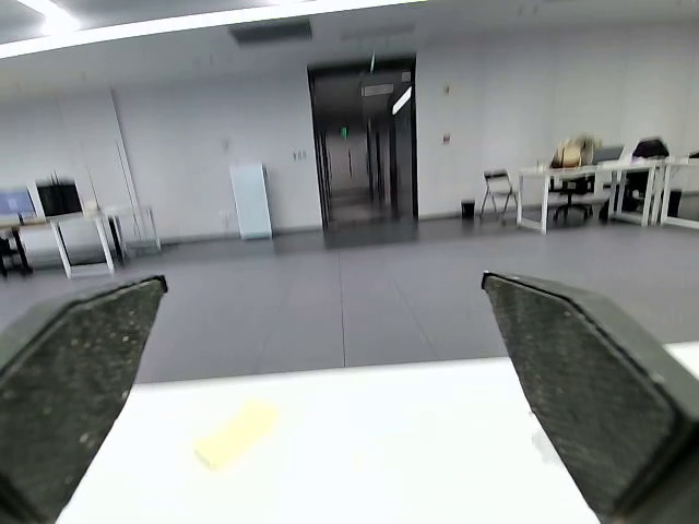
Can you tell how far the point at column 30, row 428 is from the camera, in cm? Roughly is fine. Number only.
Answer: 5
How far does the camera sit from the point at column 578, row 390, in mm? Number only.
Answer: 64
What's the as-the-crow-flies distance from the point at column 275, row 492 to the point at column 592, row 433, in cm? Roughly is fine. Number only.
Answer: 33
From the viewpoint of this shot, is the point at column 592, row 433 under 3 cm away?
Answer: nope
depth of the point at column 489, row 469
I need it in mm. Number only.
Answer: 321
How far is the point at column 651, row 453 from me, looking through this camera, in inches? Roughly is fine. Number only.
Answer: 2
